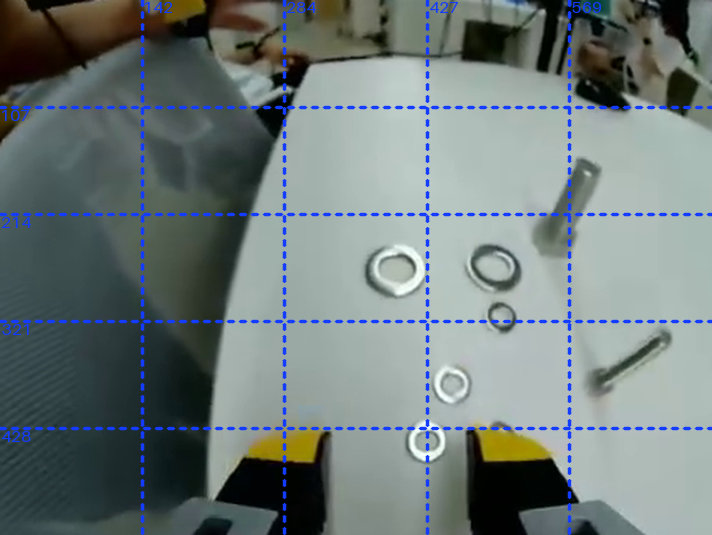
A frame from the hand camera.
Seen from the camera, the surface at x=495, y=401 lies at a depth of 13.9 centimeters.
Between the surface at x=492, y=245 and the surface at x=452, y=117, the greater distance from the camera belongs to the surface at x=452, y=117.
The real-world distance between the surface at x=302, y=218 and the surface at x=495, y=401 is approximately 16.7 centimeters.
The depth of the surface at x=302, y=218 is 22.5 centimeters.
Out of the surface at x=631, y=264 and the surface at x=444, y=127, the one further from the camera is the surface at x=444, y=127.
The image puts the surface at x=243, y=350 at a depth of 16.7 centimeters.
